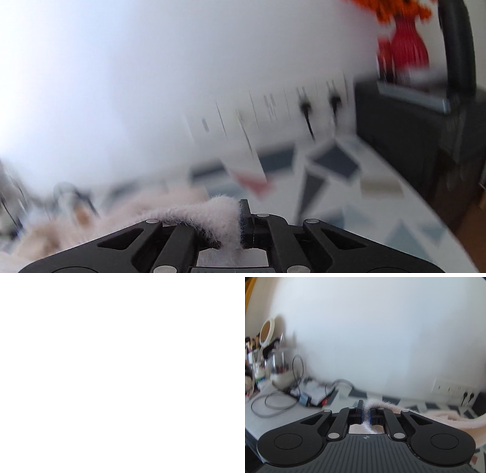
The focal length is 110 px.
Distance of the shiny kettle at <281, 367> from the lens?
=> around 22 inches
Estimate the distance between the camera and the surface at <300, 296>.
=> around 21 inches
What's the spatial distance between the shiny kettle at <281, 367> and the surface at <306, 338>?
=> around 10 inches
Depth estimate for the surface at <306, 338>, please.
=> around 25 inches
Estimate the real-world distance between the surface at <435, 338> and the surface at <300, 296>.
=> around 36 inches
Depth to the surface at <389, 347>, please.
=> around 23 inches
